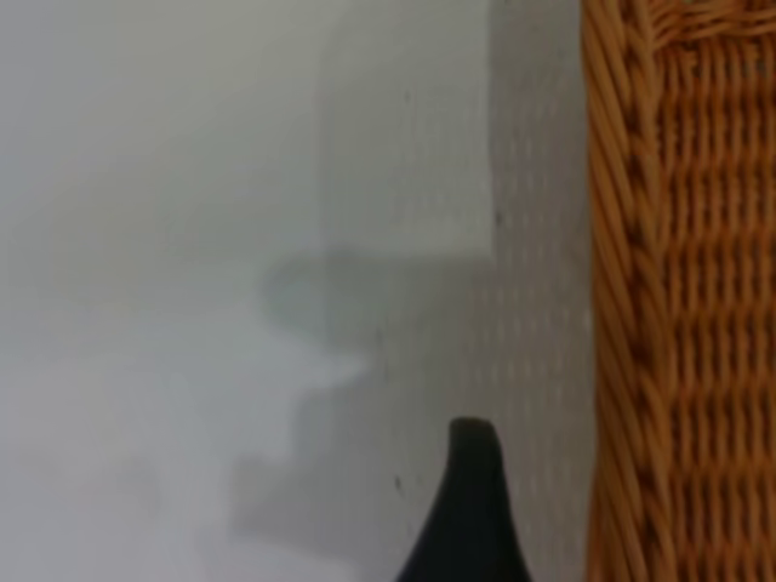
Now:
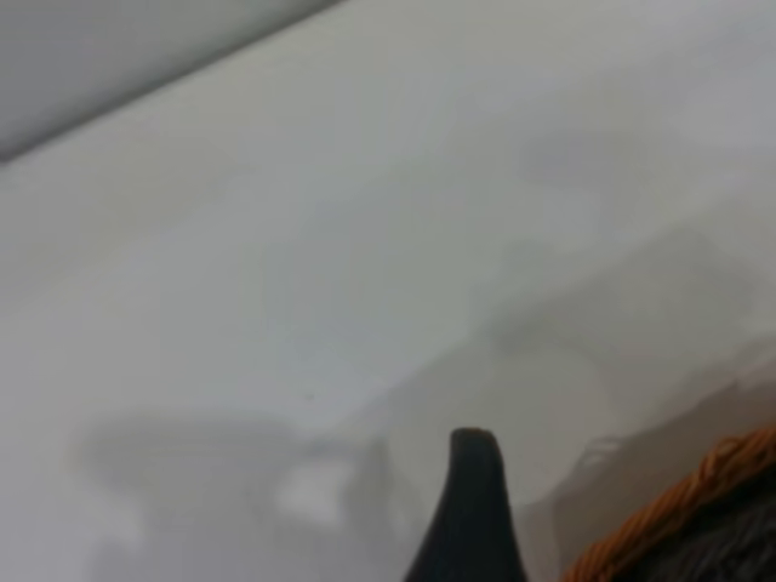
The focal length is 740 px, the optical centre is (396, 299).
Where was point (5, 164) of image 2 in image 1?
out of view
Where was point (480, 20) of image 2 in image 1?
out of view
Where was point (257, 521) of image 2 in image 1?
[373, 384]
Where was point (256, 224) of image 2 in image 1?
out of view
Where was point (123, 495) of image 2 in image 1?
[207, 304]
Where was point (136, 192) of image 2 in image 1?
out of view
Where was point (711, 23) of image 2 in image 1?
out of view
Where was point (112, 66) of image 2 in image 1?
out of view
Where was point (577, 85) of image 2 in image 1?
out of view
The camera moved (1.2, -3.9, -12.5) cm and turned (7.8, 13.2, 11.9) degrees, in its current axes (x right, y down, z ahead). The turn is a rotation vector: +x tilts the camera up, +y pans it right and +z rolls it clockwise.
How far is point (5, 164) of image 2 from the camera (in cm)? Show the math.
Same point in image 1: out of view, so can't triangulate
Estimated depth ≈ 40.4 cm
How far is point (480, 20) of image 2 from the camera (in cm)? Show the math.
Same point in image 1: out of view, so can't triangulate
Estimated depth ≈ 47.5 cm
